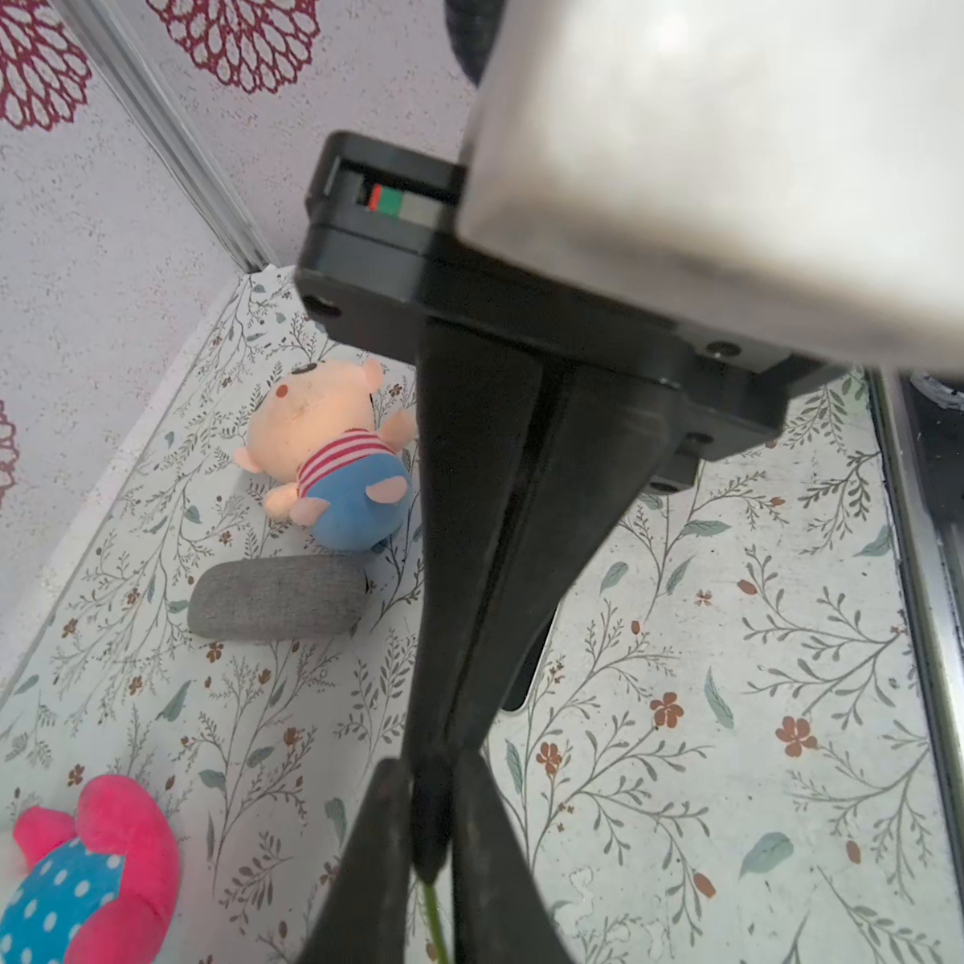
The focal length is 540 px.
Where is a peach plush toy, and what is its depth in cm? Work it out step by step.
Position in the image: (318, 443)
Edges: (284, 378), (387, 535)
Apparent size = sqrt((387 - 284)^2 + (535 - 378)^2) = 188 px
Actual size ≈ 15.1 cm
Distance = focal length * actual size / apparent size = 540 * 15.1 / 188 = 43.4 cm
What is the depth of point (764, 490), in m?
0.358
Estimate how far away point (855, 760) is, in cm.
27.1
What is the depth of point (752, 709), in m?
0.296
